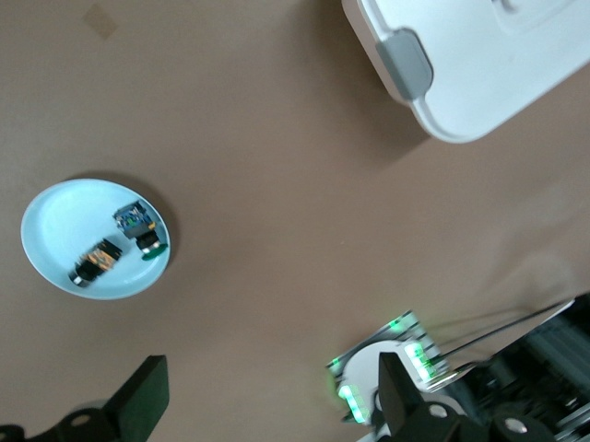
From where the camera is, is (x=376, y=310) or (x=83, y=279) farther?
(x=376, y=310)

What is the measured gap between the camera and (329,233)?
0.572 m

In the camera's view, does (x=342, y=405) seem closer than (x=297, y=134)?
No

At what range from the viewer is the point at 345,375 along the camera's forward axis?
2.274 feet

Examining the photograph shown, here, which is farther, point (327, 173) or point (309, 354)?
point (309, 354)

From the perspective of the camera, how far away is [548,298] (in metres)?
0.740

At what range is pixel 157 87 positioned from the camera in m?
0.437

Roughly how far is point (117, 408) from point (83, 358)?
57.7 cm

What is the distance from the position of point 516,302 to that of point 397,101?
50.6 centimetres

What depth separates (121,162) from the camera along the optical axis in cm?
46.7

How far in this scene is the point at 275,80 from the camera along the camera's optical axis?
461mm

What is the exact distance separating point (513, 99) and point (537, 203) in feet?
1.115

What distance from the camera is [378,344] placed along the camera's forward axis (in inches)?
27.03

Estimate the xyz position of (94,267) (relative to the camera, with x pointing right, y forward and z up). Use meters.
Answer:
(-0.281, 0.490, -0.059)

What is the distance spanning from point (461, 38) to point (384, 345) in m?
0.539

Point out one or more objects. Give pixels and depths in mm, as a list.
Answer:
- orange switch (97, 261): 487 mm
- plate (52, 216): 476 mm

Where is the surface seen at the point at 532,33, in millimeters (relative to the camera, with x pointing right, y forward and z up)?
(228, 345, 187)

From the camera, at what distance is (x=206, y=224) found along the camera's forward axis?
1.725 ft
